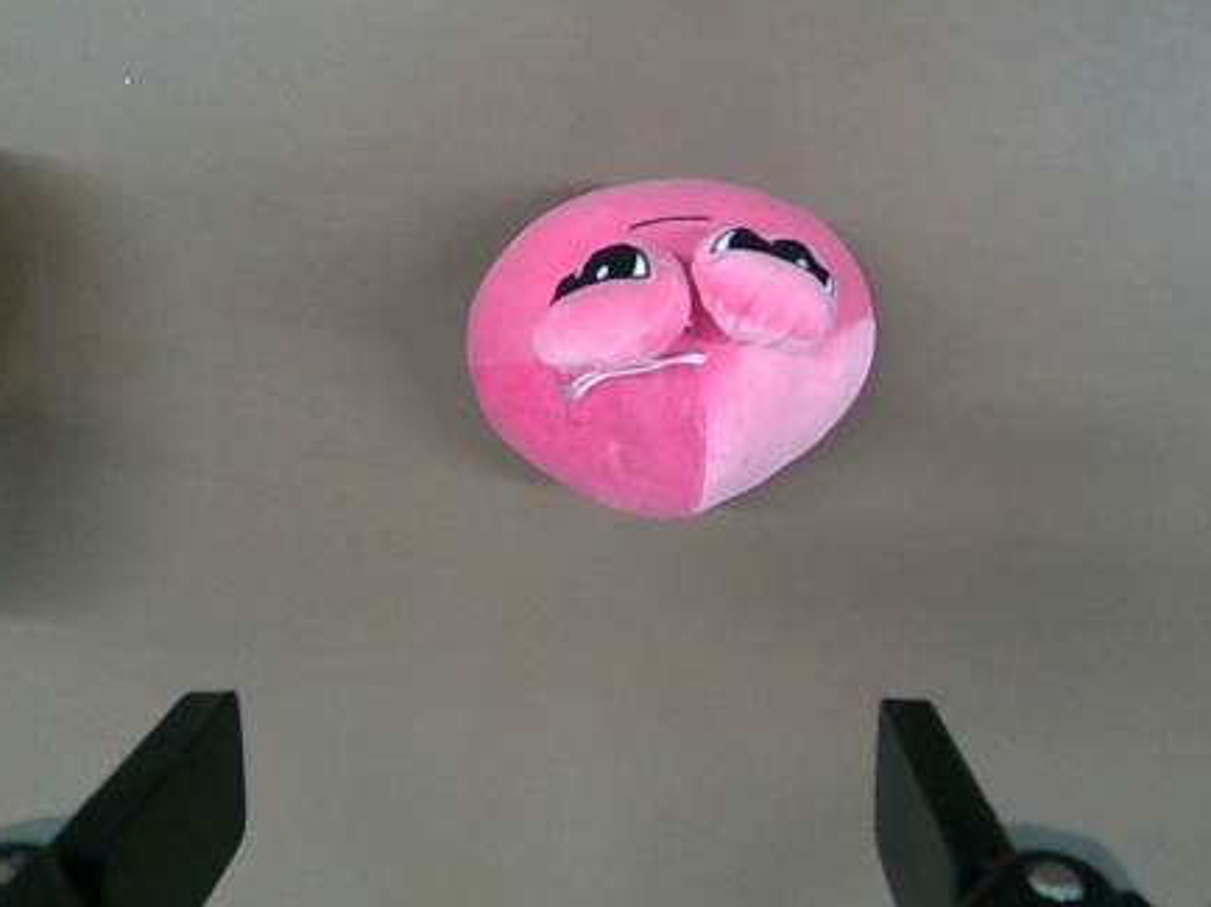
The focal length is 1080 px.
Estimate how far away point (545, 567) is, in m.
0.599
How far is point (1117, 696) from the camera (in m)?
0.623
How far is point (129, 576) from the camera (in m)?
0.593
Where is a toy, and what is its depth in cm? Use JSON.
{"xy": [671, 336], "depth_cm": 39.0}
